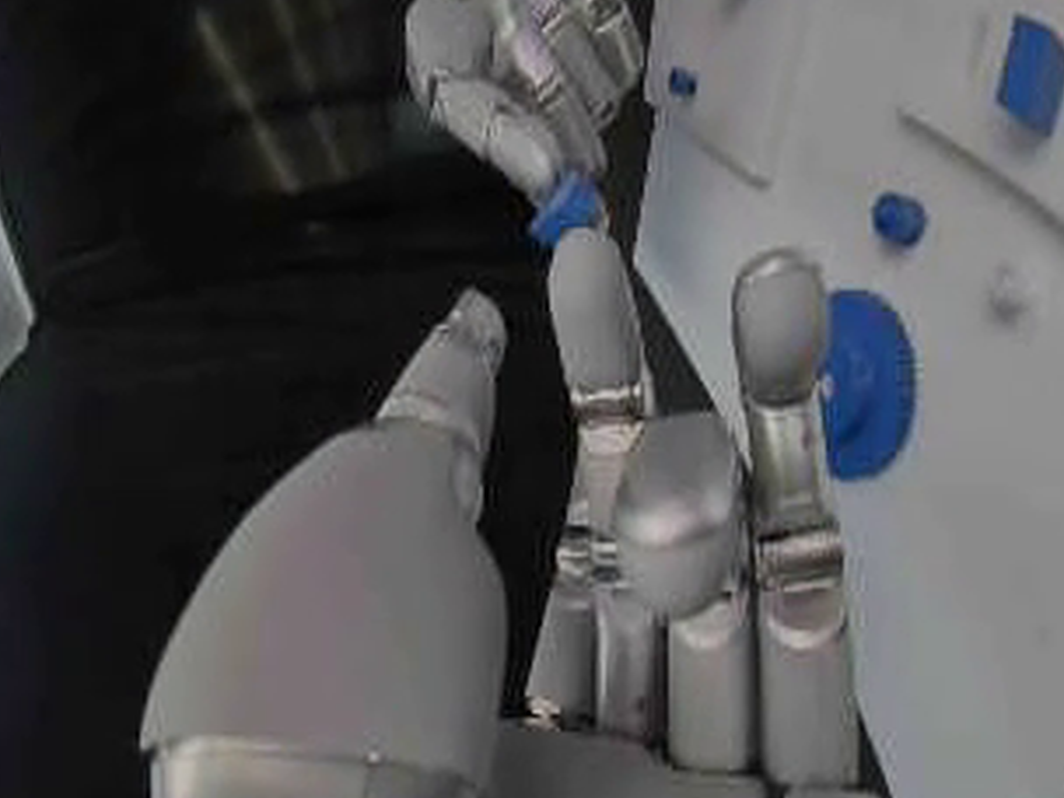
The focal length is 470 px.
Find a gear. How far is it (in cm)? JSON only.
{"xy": [869, 386], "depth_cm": 13.9}
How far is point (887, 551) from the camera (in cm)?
14.7
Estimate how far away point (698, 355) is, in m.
0.299
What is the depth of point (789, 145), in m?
0.181
